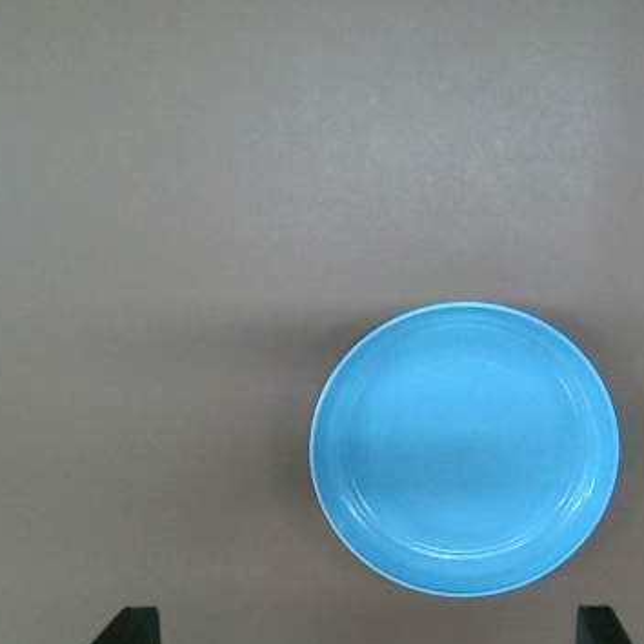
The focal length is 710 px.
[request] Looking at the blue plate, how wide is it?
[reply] Maybe 19.7 centimeters.
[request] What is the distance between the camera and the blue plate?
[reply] 47.0 centimeters, roughly.
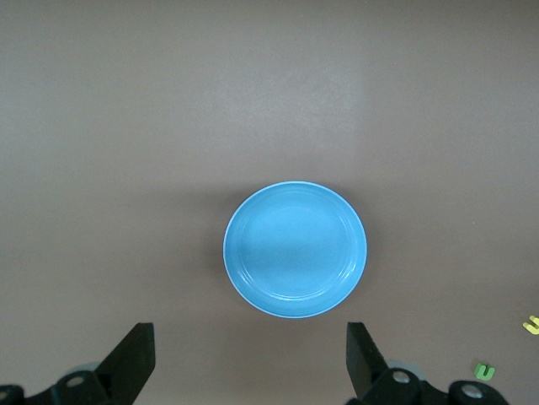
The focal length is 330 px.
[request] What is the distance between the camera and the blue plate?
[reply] 46.9 centimeters, roughly.
